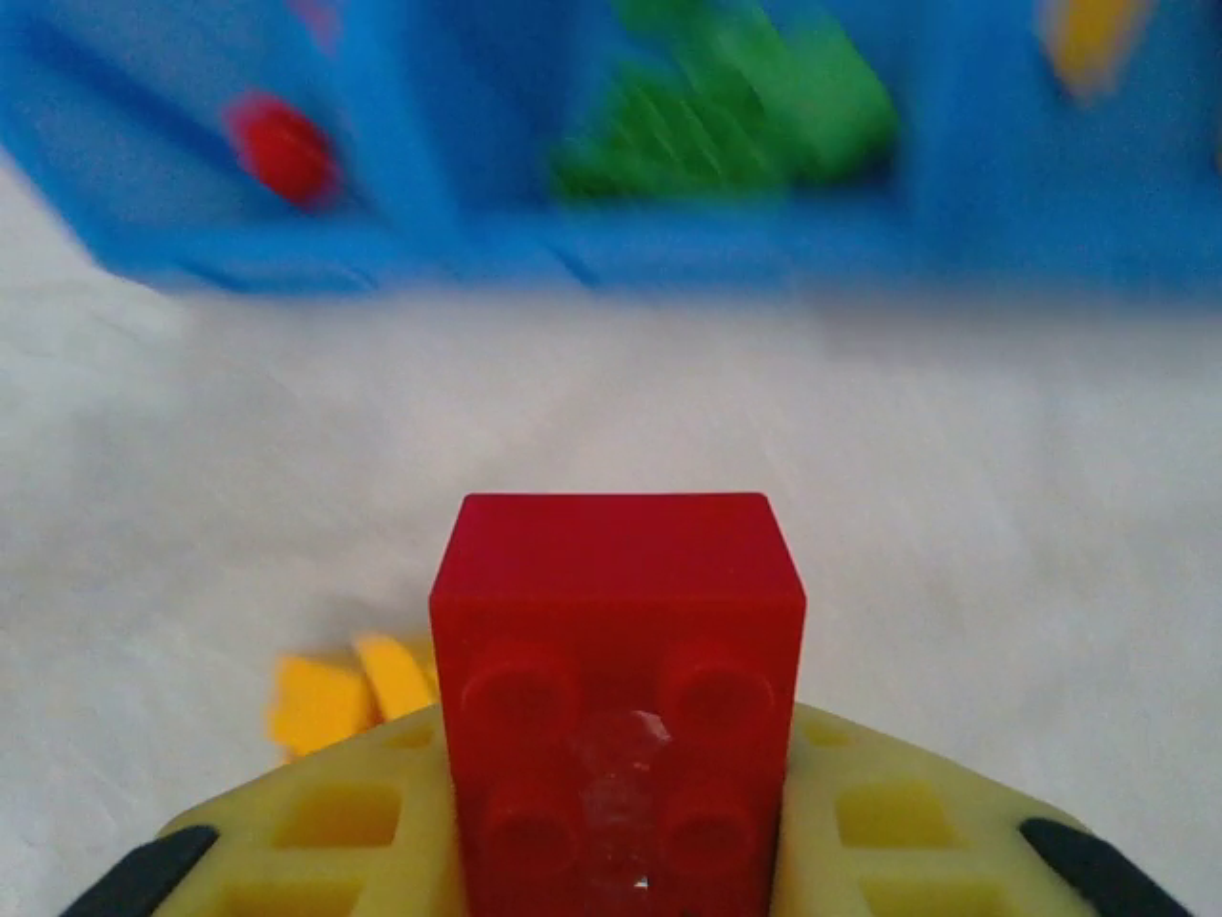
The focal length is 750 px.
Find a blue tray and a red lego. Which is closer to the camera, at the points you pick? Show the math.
Blue tray: at (447, 100), depth ≈ 21.9 cm
Red lego: at (617, 635), depth ≈ 6.3 cm
Comparison: 6.3 < 21.9
Answer: red lego
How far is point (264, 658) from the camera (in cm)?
31.1
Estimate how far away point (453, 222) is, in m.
0.231
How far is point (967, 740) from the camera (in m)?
0.230
